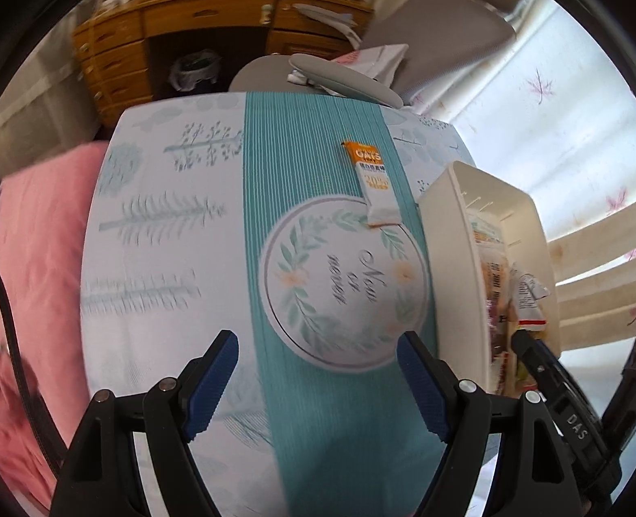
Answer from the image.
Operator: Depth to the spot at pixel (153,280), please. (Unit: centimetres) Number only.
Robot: 21.4
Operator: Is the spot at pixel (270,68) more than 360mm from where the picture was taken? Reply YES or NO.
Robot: YES
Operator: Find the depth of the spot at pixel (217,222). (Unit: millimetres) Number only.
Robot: 250
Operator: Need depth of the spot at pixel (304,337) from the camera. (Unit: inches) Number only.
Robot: 9.4
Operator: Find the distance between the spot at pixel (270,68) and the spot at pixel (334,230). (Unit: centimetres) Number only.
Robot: 71.0
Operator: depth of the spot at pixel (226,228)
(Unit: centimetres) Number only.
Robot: 25.1
